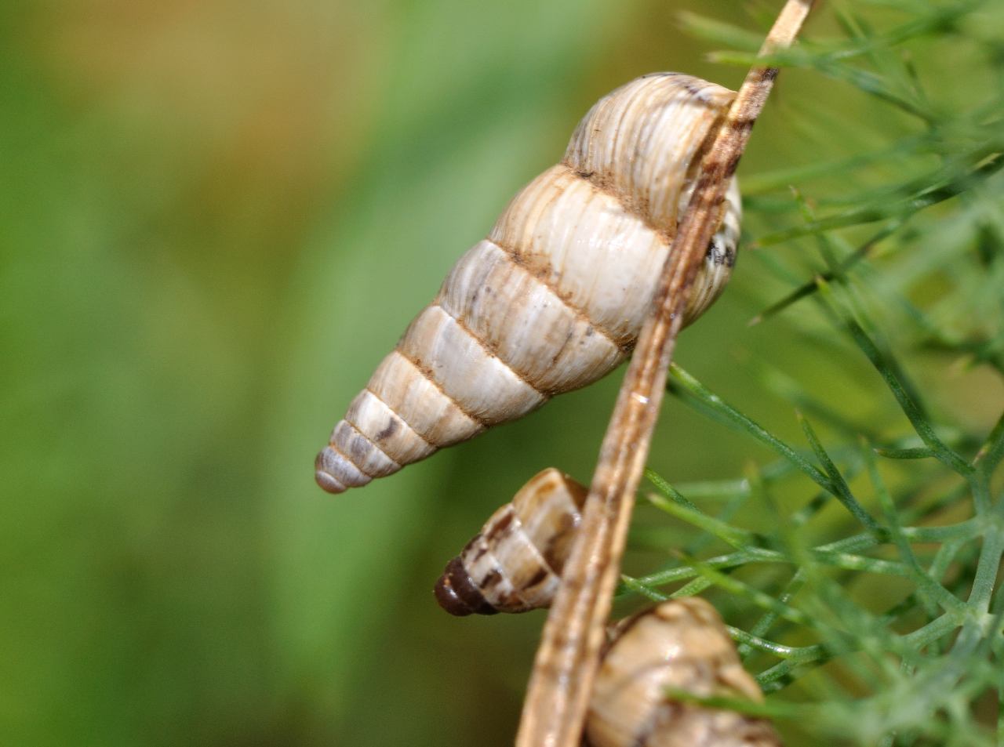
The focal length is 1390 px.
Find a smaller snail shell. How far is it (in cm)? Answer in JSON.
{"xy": [516, 552], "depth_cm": 3.4}
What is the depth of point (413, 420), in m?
0.04
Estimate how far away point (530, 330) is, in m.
0.04
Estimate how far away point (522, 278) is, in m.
0.04
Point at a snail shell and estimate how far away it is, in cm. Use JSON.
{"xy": [547, 284], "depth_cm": 3.5}
